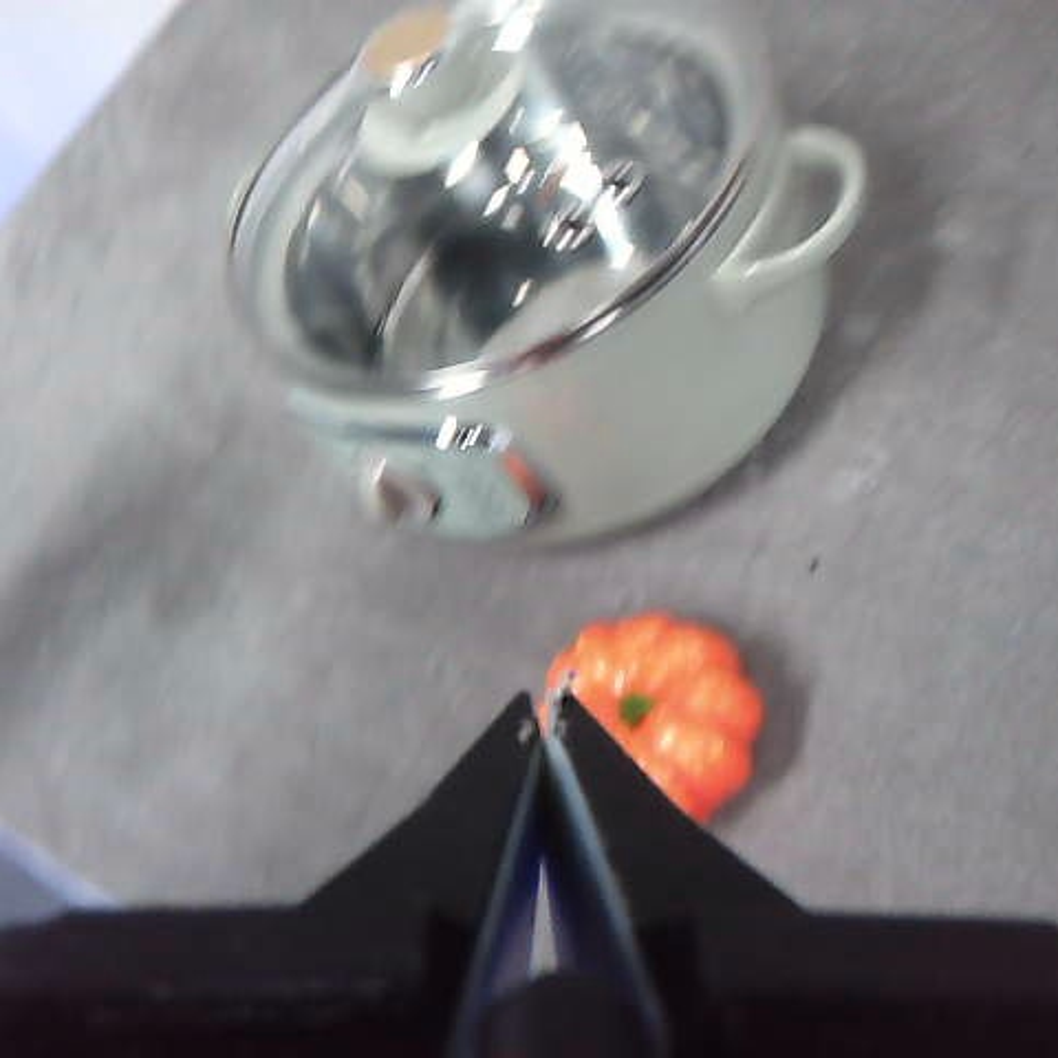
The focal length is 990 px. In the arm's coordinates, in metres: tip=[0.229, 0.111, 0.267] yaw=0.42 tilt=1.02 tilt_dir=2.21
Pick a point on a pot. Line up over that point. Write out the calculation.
Pot: pixel (534, 247)
Where the gripper would land: (790, 1029)
Error right in the picture ≈ -0.072 m
Error up in the picture ≈ 0.350 m
Picture right, in the arm's axes = (cos(yaw), sin(yaw)) = (cos(0.42), sin(0.42)) = (0.913, 0.408)
Picture up, in the arm's axes = (-sin(yaw), cos(yaw)) = (-0.408, 0.913)
Move = error right × picture right + error up × picture up = -0.072 × (0.913, 0.408) + 0.350 × (-0.408, 0.913) = (-0.209, 0.290) m
Goal = tip + move = (0.229, 0.111) + (-0.209, 0.290) = (0.020, 0.401) m
Distance to move = √((-0.209)² + 0.290²) = 0.357 m
Lined up before moving (within 0.02 m)? 0.357 ≥ 0.02, so no
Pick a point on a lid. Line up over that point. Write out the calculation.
Lid: pixel (563, 181)
Where the gripper would land: (790, 1029)
Error right in the picture ≈ -0.047 m
Error up in the picture ≈ 0.349 m
Picture right, in the arm's axes = (cos(yaw), sin(yaw)) = (cos(0.42), sin(0.42)) = (0.913, 0.408)
Picture up, in the arm's axes = (-sin(yaw), cos(yaw)) = (-0.408, 0.913)
Move = error right × picture right + error up × picture up = -0.047 × (0.913, 0.408) + 0.349 × (-0.408, 0.913) = (-0.185, 0.299) m
Goal = tip + move = (0.229, 0.111) + (-0.185, 0.299) = (0.044, 0.410) m
Distance to move = √((-0.185)² + 0.299²) = 0.352 m
Lined up before moving (within 0.02 m)? 0.352 ≥ 0.02, so no
